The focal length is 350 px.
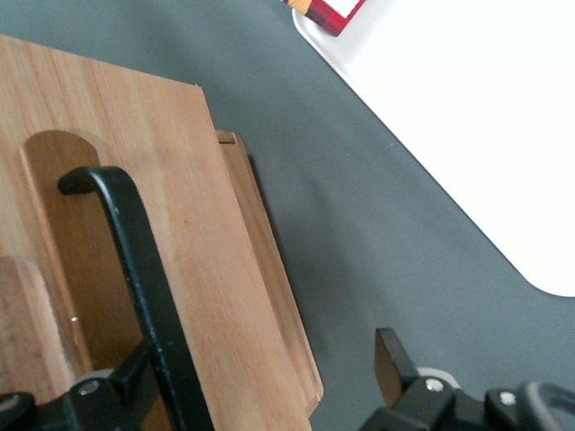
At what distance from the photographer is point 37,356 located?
131 mm

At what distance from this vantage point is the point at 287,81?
38.2 centimetres

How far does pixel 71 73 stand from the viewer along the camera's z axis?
6.63 inches

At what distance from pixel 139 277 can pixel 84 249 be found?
0.049 meters

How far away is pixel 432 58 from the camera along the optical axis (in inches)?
12.03

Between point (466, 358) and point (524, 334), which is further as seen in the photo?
point (466, 358)

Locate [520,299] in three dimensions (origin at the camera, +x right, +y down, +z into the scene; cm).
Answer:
(20.3, 7.4, 30.4)

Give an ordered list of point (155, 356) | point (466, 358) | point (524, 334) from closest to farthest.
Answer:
point (155, 356) → point (524, 334) → point (466, 358)

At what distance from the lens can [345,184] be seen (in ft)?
1.208

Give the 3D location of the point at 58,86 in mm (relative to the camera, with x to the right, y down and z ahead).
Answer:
(-110, -61, 162)

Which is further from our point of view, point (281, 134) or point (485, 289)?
point (281, 134)

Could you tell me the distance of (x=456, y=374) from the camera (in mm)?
343

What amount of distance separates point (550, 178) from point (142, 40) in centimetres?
51.3

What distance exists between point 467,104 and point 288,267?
25.5cm

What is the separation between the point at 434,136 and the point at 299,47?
0.171m

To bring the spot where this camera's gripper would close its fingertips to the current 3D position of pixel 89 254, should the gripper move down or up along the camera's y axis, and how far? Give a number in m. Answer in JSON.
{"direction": "up", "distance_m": 0.037}

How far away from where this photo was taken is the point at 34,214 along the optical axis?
13.8cm

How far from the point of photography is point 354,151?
35.8 centimetres

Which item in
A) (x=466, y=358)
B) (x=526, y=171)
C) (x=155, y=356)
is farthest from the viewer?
(x=466, y=358)

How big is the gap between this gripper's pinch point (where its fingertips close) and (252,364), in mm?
56

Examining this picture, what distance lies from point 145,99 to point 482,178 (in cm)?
27.5

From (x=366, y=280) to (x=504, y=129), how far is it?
0.194m

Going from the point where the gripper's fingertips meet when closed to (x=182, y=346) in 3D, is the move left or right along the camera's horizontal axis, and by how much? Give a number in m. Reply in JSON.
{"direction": "left", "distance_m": 0.029}

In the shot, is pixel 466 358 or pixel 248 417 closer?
pixel 248 417

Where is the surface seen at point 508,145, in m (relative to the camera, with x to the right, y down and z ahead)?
(0.182, -0.060, 0.288)

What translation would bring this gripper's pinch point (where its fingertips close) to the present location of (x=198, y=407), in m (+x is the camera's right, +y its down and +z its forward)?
(-0.023, 0.013, -0.035)

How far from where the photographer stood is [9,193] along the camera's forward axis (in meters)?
0.135
